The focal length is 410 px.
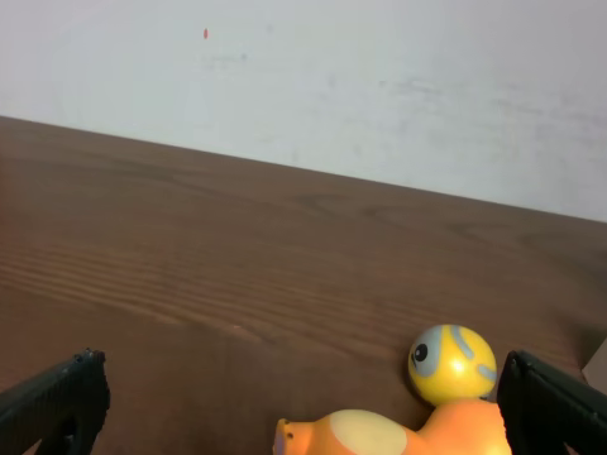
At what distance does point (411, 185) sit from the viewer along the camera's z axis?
0.616 metres

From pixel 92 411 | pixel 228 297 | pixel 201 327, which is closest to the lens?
pixel 92 411

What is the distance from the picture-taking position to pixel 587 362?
1.162ft

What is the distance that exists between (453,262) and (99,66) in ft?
1.808

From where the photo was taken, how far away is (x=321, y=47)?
21.01 inches

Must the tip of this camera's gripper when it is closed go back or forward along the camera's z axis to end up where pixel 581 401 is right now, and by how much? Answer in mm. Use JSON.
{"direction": "back", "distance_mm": 23}

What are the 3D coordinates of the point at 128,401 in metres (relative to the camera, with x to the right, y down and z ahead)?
(-0.115, 0.114, 0.265)

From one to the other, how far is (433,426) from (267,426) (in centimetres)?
10.4

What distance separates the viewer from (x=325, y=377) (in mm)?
303

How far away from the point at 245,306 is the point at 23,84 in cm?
54.0

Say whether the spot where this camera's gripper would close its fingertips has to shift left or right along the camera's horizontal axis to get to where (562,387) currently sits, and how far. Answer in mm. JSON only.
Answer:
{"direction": "right", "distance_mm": 51}

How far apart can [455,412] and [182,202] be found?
37.4 cm

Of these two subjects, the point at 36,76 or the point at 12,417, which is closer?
the point at 12,417

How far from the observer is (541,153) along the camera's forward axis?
1.861 ft

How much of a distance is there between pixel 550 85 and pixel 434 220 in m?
0.224

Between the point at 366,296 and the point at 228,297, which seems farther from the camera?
the point at 366,296

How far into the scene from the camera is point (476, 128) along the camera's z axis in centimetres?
56.0

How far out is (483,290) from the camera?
42.4 cm

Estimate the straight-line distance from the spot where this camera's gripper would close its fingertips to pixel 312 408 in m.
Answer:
0.205

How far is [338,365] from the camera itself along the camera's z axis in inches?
12.36

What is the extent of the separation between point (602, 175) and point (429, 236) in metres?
0.286

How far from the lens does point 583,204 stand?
0.596 metres

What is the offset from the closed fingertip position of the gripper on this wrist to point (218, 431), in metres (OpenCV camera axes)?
(-0.052, 0.095, 0.162)

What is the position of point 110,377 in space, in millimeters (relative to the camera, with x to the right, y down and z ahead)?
(-133, 103, 278)

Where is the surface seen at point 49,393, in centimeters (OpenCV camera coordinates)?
(-4.7, 3.1, 7.5)

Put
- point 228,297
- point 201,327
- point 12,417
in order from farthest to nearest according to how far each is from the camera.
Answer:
point 228,297
point 201,327
point 12,417
